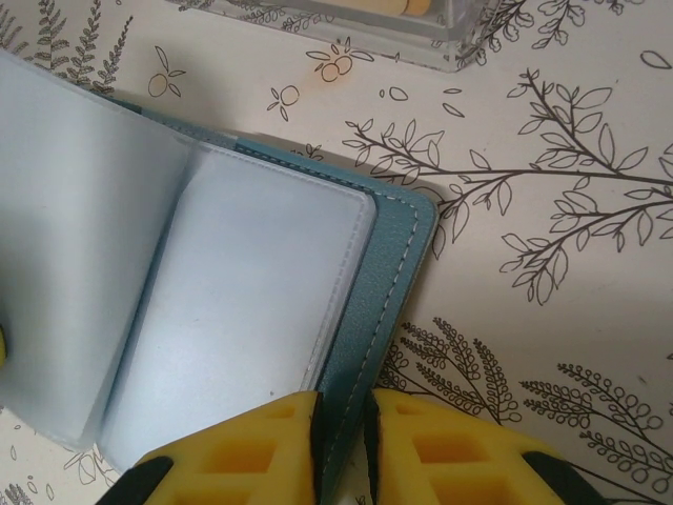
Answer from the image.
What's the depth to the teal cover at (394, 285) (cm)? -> Maybe 9.0 cm.
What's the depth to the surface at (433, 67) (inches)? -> 3.7 in.
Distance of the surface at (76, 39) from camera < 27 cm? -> Yes.
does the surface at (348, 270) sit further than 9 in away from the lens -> No.
